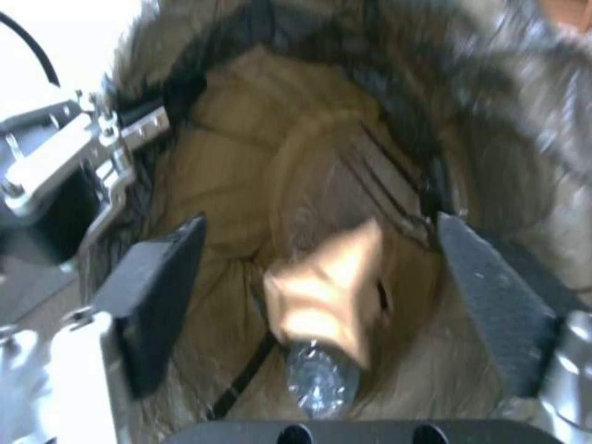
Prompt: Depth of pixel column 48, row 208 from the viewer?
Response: 144 mm.

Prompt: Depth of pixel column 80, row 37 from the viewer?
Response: 439 mm.

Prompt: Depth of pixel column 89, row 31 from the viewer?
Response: 441 mm.

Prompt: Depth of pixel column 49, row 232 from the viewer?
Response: 147 mm.

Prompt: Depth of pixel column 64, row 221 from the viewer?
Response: 152 mm.

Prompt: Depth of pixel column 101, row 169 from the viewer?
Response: 160 mm.

